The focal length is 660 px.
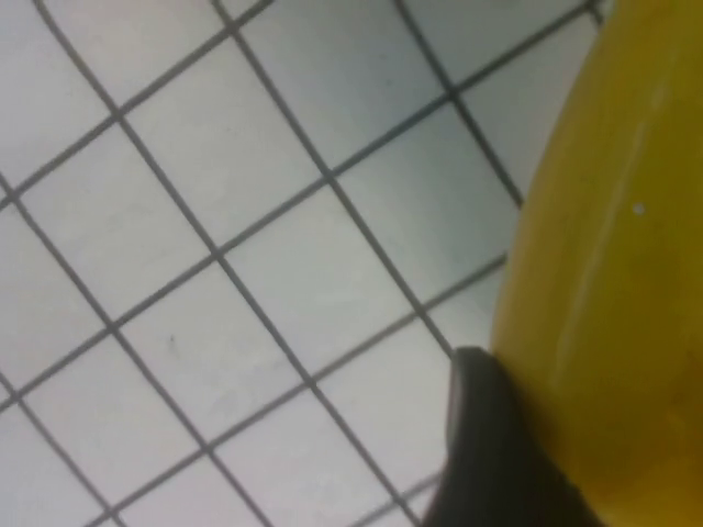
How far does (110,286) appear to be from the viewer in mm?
200

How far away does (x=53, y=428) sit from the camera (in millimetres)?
210

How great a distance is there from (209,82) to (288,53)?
0.077ft

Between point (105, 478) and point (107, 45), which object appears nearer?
point (107, 45)

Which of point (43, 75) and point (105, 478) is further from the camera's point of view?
point (105, 478)

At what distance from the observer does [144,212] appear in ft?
0.64

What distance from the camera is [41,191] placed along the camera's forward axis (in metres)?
0.20

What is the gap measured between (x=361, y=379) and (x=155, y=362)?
0.06m

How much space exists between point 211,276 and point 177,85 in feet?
0.18

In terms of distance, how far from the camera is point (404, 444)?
0.663 ft

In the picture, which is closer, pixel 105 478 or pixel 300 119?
pixel 300 119

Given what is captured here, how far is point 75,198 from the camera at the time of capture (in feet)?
0.64

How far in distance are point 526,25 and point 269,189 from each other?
8.3 centimetres

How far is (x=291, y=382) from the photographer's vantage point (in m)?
0.20

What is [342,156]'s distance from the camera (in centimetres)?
18.7

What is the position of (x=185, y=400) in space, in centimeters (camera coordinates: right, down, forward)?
(-5.0, 3.7, 20.5)

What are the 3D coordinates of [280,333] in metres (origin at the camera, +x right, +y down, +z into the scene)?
(-0.020, 0.016, 0.198)

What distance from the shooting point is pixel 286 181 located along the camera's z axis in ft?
0.62

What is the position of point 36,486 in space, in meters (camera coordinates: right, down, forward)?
(-0.099, 0.067, 0.214)

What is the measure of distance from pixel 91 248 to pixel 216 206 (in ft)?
0.13

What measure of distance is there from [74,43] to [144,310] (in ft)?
0.26
